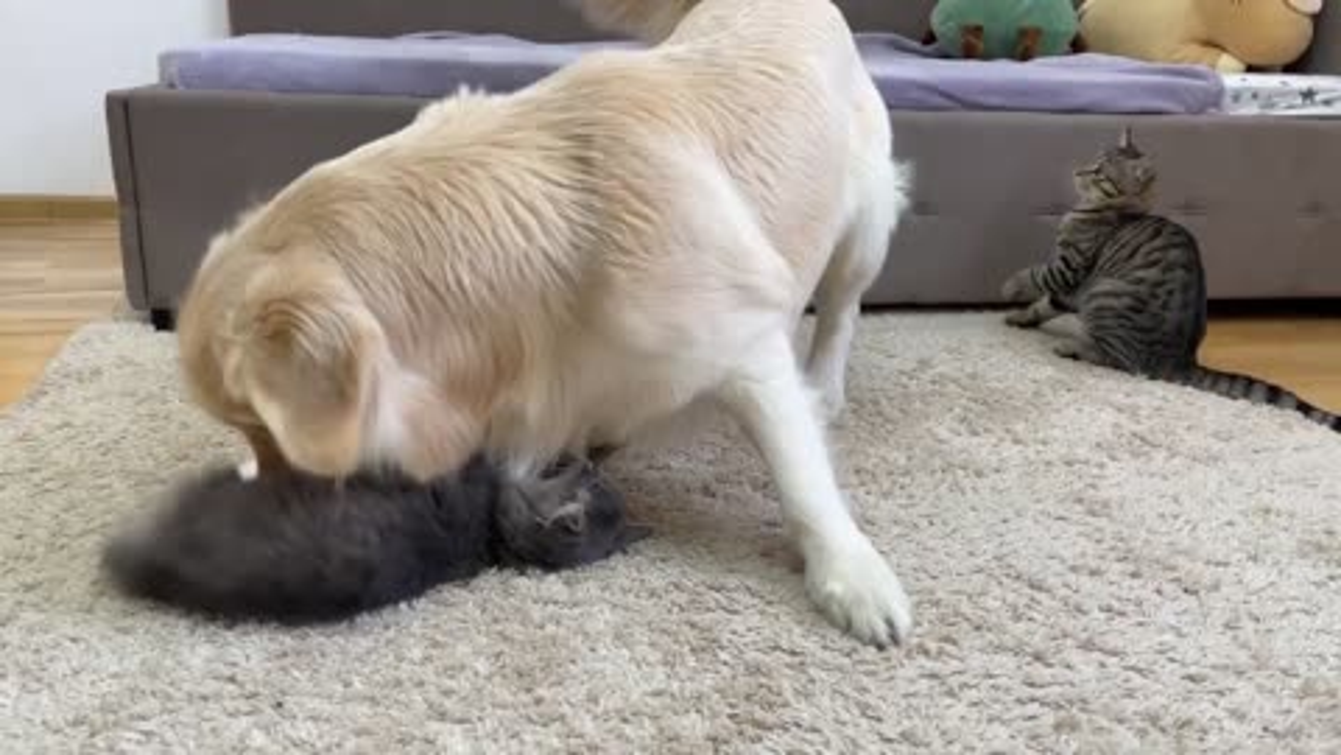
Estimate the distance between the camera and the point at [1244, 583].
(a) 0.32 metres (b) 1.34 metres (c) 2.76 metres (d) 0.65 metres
b
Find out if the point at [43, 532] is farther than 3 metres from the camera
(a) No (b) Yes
a
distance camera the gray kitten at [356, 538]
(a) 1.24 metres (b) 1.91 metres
a
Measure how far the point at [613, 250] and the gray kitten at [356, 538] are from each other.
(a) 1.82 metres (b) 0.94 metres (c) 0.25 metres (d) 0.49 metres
c
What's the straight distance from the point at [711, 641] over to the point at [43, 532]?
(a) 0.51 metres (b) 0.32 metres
a
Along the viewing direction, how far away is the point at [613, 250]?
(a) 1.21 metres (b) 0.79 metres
a
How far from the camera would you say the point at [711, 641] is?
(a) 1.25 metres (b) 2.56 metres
a
